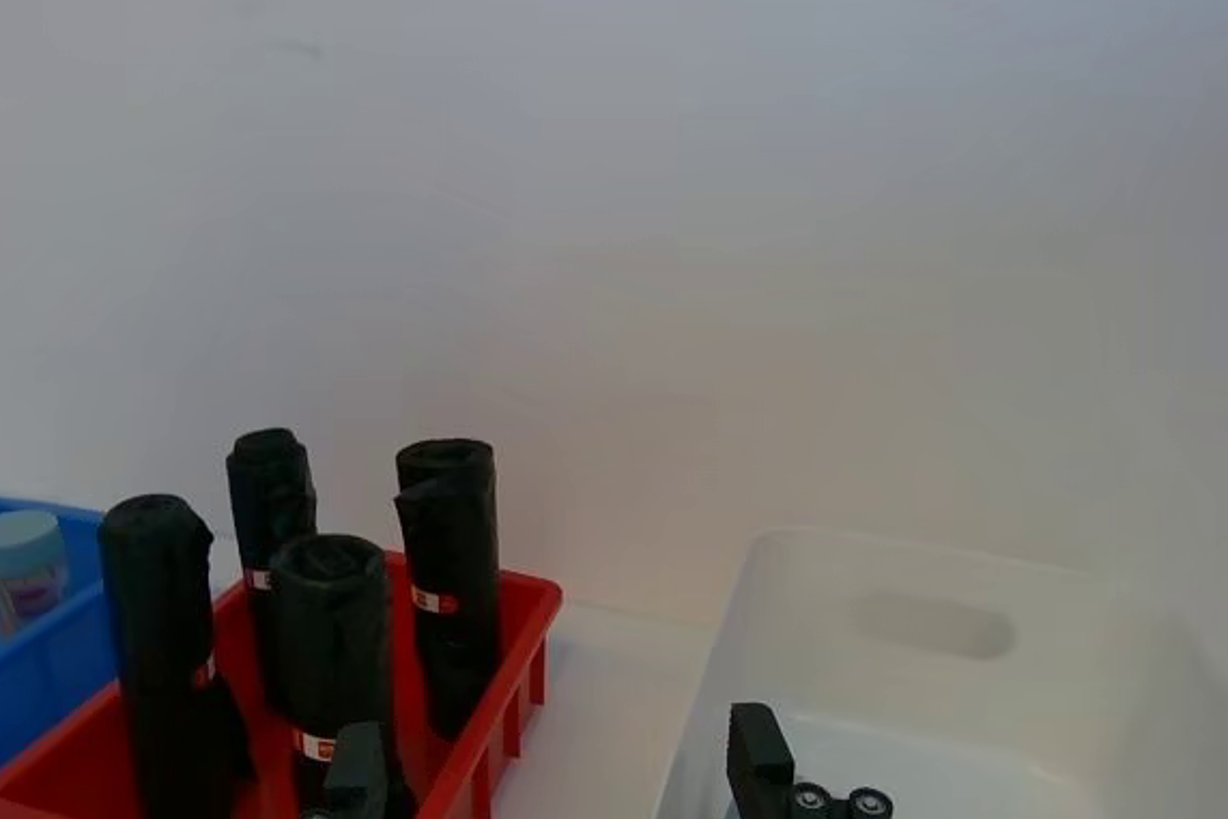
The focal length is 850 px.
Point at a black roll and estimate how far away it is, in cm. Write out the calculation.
Position in the image: (446, 501)
Edge pixels: (413, 590), (497, 586)
Apparent size = √((497 - 413)² + (590 - 586)²) = 84 px
Physical size ≈ 4.2 cm
Distance from the camera = focal length × physical size / apparent size = 850 × 4.2 / 84 = 42.5 cm
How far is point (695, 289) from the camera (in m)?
0.48
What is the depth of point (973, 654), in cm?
42.7
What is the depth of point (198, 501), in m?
0.67
